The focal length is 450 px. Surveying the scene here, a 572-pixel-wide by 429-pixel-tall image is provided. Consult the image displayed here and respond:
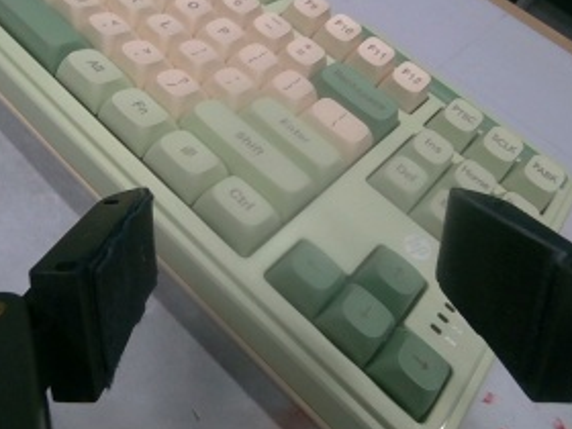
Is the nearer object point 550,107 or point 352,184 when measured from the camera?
point 352,184

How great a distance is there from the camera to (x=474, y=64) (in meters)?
0.305

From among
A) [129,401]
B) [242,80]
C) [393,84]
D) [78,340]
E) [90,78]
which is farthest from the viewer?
[393,84]

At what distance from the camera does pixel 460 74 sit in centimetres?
28.9

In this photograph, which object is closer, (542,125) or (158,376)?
(158,376)

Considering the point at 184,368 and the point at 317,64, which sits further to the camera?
the point at 317,64

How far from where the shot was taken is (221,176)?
140mm

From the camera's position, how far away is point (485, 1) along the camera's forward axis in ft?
1.247

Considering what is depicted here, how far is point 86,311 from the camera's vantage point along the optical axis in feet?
0.215

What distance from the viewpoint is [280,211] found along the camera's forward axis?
0.141 meters

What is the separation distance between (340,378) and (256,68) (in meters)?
0.116

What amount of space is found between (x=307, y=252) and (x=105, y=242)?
7.0 centimetres

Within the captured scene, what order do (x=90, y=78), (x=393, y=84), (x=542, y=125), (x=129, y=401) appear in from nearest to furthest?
(x=129, y=401), (x=90, y=78), (x=393, y=84), (x=542, y=125)

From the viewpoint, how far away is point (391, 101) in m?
0.179

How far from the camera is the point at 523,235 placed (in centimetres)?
7.5

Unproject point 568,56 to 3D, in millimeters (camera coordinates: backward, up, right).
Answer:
(-362, 127, 226)

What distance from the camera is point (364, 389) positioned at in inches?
4.69

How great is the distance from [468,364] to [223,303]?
74 millimetres

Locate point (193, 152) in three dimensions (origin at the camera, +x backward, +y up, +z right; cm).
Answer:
(-13.9, 2.0, -2.9)

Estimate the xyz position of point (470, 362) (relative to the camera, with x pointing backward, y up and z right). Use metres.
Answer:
(-0.134, -0.043, 0.054)

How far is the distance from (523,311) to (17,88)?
16.1cm

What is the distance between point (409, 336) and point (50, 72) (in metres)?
0.146

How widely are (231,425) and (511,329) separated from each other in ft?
0.267
